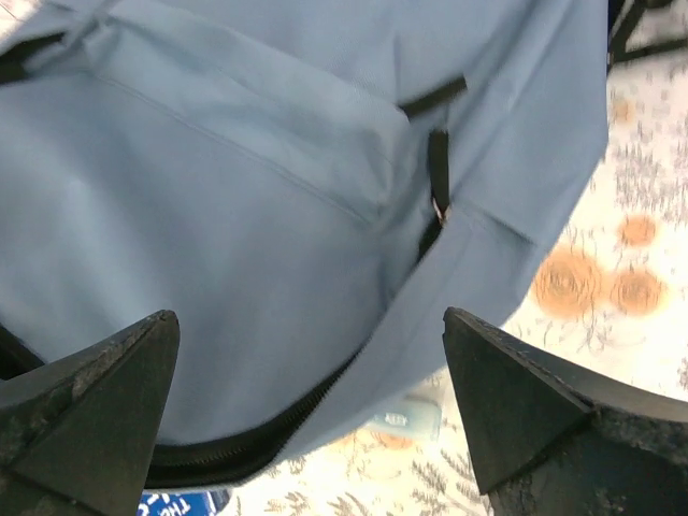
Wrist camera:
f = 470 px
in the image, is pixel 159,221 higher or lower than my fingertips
Higher.
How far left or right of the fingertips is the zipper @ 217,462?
Left by 33 millimeters.
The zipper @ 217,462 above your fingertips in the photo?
No.
